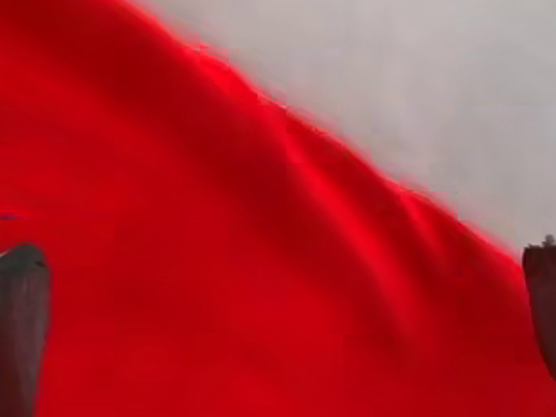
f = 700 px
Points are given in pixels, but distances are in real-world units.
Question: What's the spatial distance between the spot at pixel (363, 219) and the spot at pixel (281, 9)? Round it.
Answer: 4 centimetres

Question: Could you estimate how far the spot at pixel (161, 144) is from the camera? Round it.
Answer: 14 centimetres

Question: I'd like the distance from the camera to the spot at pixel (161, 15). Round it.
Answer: 13 centimetres

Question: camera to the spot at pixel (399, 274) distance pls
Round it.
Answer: 14 centimetres

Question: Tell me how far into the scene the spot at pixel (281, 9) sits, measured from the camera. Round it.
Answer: 14 centimetres

